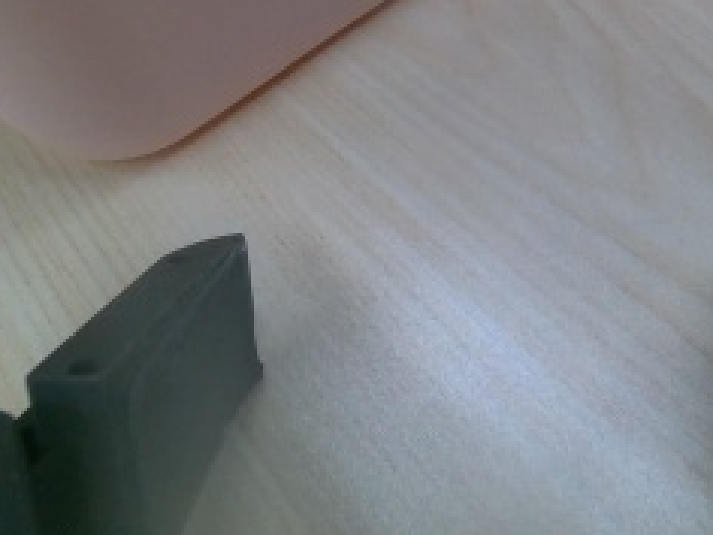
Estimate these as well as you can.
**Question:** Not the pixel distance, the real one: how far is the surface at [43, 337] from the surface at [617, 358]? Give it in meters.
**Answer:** Straight-line distance, the surface at [43, 337] to the surface at [617, 358]: 0.093 m.

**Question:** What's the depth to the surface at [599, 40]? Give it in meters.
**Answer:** The camera depth at the surface at [599, 40] is 0.128 m.

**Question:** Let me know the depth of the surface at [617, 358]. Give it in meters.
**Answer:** Along the camera's viewing axis, the surface at [617, 358] is 0.100 m out.

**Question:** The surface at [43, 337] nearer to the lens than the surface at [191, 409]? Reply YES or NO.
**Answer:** NO

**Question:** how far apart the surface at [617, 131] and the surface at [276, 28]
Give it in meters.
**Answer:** Taking depth into account, the surface at [617, 131] and the surface at [276, 28] are 0.066 m apart.

